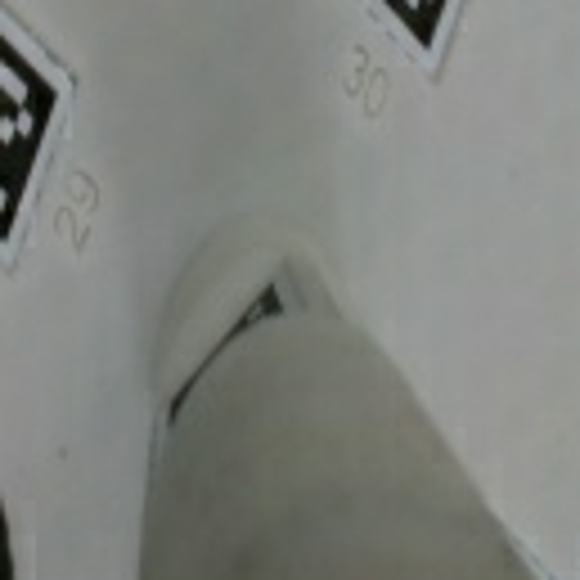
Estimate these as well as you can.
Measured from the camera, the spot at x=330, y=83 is 147 millimeters away.
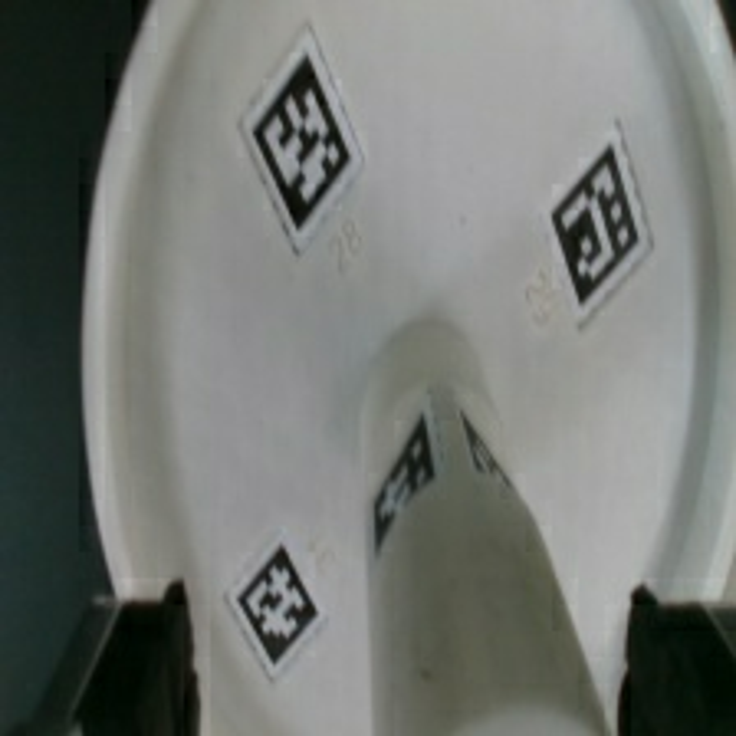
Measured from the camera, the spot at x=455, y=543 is 106 millimeters away.
